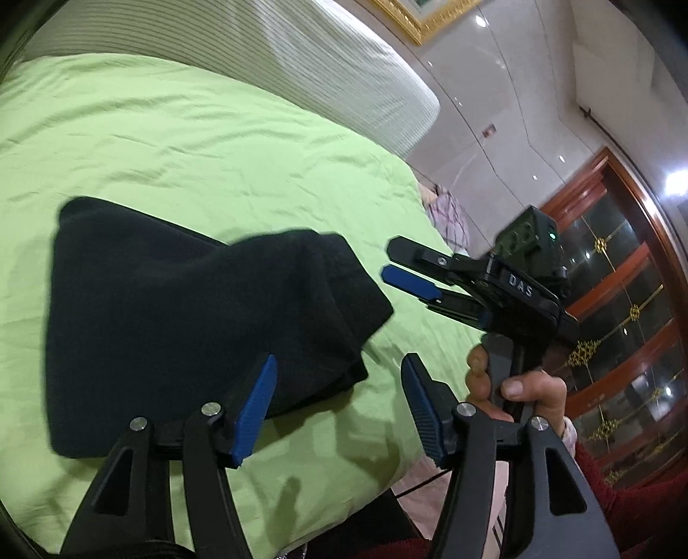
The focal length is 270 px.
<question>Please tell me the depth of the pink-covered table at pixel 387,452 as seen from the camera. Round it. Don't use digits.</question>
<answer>no pink-covered table visible</answer>
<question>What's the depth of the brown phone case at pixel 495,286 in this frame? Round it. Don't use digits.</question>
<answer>no brown phone case in view</answer>
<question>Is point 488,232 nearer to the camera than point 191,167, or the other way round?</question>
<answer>point 191,167</answer>
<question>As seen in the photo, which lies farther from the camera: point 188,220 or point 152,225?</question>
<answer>point 188,220</answer>
